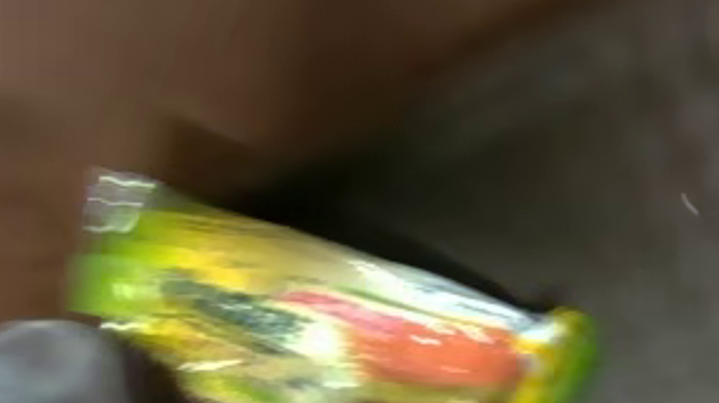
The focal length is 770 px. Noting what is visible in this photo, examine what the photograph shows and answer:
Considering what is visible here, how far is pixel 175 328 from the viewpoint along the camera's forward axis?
0.707ft

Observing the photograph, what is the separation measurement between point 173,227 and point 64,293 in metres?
0.04

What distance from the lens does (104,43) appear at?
0.804ft

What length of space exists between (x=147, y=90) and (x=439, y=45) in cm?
9.0

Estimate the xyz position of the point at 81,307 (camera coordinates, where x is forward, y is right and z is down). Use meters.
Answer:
(0.230, -0.082, 0.032)

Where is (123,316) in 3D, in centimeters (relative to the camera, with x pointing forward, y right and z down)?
(22.1, -6.7, 3.3)

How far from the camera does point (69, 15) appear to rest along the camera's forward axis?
0.815 feet

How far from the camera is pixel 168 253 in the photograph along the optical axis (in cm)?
21.7

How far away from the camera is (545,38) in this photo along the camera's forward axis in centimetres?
21.5

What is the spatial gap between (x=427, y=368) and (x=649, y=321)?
0.204 ft

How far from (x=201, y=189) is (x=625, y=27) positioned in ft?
0.43

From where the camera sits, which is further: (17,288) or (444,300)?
(17,288)

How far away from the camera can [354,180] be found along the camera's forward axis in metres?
0.22

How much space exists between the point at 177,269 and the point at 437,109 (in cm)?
8.5

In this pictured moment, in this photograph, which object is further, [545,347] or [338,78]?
[338,78]

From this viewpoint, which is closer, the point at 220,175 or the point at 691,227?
the point at 691,227

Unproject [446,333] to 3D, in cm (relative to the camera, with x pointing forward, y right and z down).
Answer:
(20.3, 2.4, 3.5)

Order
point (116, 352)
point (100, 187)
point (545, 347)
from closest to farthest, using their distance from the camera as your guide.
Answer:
1. point (545, 347)
2. point (116, 352)
3. point (100, 187)

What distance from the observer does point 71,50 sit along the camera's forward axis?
24.7 centimetres

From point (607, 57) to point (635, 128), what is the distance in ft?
0.07

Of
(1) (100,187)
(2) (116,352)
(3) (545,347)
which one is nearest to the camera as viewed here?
(3) (545,347)

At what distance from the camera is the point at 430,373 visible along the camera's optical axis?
20.2cm

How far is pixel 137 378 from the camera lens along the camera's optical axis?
21.8cm
